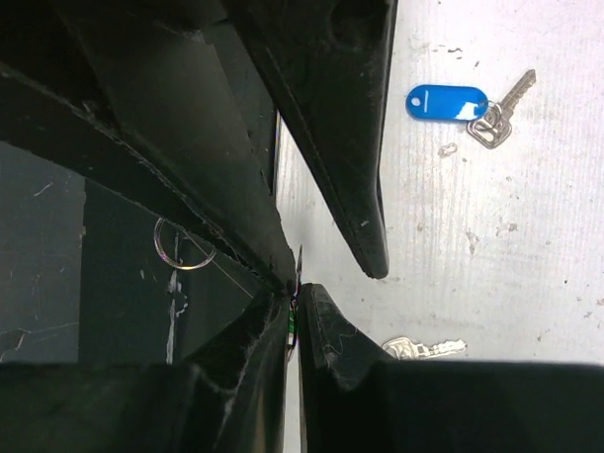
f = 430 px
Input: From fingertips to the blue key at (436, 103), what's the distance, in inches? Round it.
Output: 7 inches
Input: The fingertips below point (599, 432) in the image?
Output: no
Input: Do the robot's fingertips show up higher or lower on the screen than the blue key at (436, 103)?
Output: lower
